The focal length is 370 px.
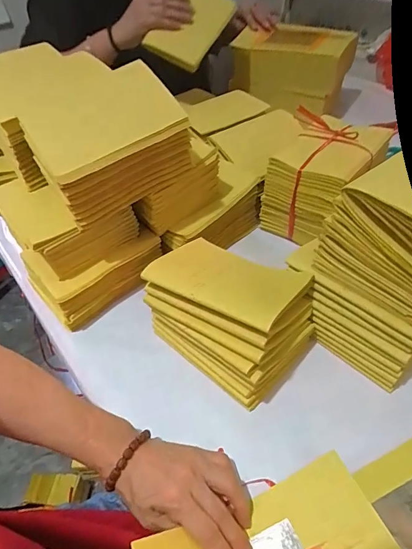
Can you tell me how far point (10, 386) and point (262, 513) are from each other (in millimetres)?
252

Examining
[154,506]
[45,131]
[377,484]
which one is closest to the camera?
[154,506]

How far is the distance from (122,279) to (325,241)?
27.3 centimetres

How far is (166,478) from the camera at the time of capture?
309 mm

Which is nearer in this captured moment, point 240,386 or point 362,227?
point 362,227

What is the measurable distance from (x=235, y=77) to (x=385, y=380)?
2.491ft

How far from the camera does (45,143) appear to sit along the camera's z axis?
0.720 meters

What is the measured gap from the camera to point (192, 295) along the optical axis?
1.226 feet

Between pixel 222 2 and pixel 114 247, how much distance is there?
1.715ft

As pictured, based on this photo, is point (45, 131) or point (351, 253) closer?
point (351, 253)

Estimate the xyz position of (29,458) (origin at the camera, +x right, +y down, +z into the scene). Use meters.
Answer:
(-0.610, 0.635, 1.260)

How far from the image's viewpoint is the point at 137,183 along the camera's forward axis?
0.432 metres

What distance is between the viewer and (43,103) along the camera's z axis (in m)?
0.616

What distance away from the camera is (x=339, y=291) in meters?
0.406

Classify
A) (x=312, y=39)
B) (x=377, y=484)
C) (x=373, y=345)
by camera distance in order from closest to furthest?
1. (x=377, y=484)
2. (x=373, y=345)
3. (x=312, y=39)

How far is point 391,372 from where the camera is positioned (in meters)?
0.394

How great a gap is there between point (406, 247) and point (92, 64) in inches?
19.91

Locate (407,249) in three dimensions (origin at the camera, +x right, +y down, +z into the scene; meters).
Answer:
(0.178, -0.022, 0.325)

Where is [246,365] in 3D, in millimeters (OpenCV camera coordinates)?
(39, 89, 359)

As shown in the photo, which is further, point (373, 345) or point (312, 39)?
point (312, 39)

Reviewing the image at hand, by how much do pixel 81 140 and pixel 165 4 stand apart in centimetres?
29.6

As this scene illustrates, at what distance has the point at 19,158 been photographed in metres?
0.461

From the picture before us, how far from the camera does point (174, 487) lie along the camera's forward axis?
30.0 centimetres
